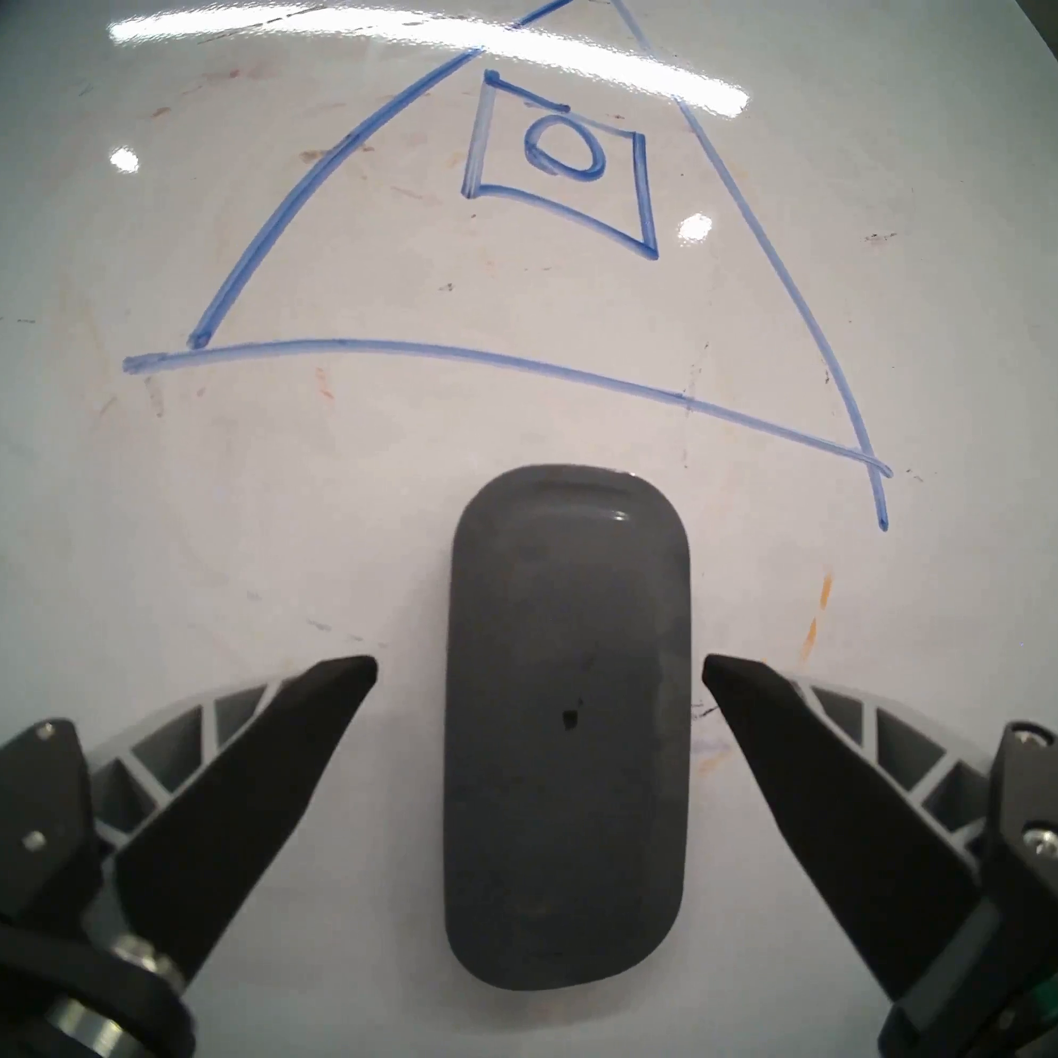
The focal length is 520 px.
Q: Hey, how wide's the dark grey oblong eraser?
A: roughly 5.7 cm
Q: Quick one: depth of the dark grey oblong eraser?
A: roughly 11.4 cm
Q: What is the distance between the camera and the whiteboard?
A: roughly 17.9 cm
